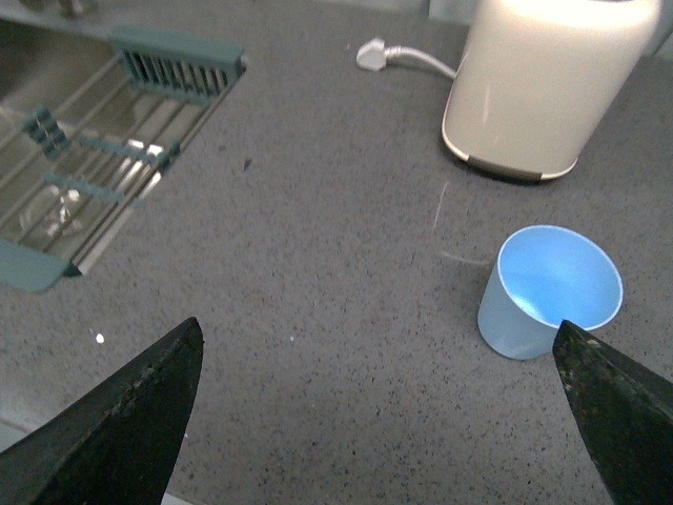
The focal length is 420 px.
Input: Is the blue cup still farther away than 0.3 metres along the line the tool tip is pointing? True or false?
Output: false
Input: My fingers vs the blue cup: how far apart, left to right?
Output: right by 0.153 metres
